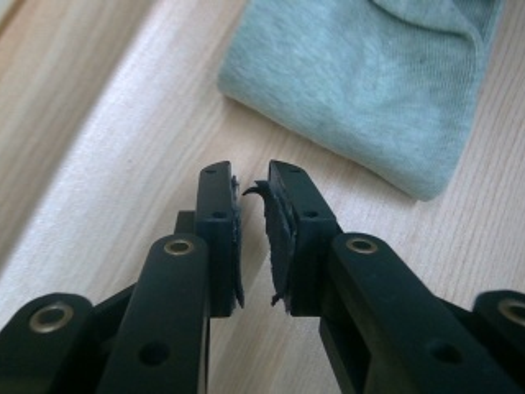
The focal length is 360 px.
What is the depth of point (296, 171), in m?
0.09
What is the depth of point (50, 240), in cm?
11.4
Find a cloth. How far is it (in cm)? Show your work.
Location: (361, 69)
Endpoints: (231, 41), (474, 103)
Apparent span = √((474 - 231)² + (103 - 41)²) = 251 px
True span ≈ 8.5 cm
Depth = focal length × true span / apparent span = 360 × 8.5 / 251 = 12.2 cm
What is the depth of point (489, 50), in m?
0.13
